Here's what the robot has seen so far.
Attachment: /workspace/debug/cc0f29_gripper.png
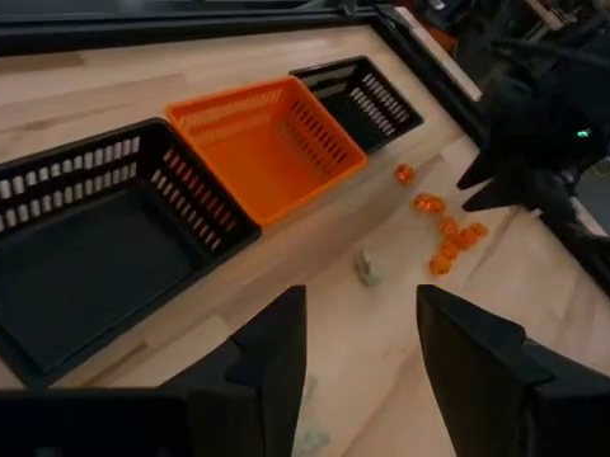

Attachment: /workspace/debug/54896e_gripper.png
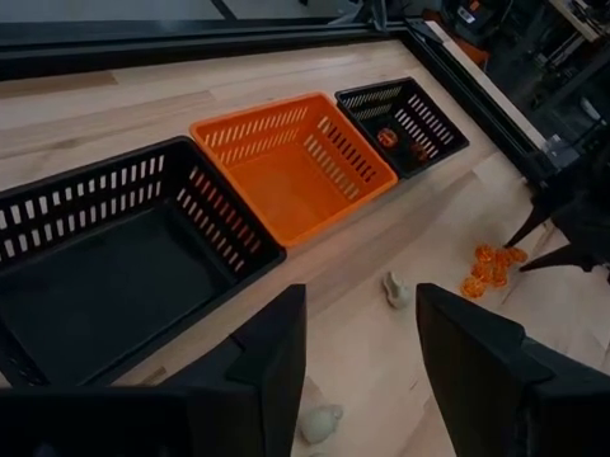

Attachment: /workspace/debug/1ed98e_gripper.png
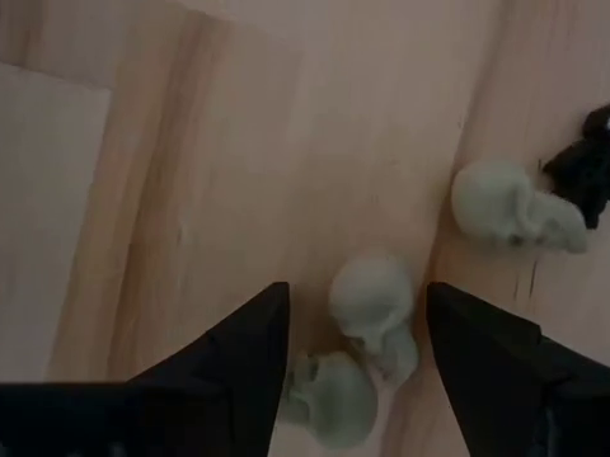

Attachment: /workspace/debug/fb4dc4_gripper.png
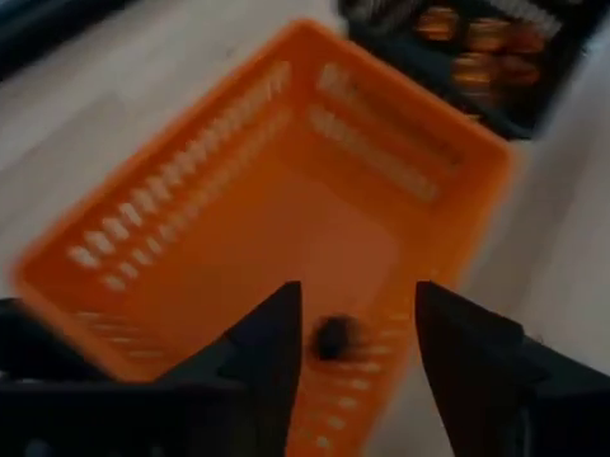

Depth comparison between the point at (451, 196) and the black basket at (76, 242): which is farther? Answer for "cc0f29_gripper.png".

the point at (451, 196)

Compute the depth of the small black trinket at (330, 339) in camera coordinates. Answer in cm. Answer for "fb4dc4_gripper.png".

16.6 centimeters

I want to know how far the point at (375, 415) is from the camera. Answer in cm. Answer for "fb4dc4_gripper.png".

11.8 centimeters

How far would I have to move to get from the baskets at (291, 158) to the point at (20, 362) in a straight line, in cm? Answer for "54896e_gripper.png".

27.0 centimeters

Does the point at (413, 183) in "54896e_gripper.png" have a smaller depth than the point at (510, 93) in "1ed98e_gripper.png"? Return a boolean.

false

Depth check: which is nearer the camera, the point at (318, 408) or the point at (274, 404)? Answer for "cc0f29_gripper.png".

the point at (274, 404)

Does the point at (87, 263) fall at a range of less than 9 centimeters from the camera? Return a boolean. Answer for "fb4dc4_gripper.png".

false

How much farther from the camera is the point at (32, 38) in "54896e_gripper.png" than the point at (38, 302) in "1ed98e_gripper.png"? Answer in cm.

21.5 centimeters

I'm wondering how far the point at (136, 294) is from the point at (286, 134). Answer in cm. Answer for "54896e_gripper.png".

20.1 centimeters

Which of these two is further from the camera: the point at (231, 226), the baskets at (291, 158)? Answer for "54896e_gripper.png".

the baskets at (291, 158)

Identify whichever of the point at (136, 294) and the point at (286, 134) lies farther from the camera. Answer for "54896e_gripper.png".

the point at (286, 134)

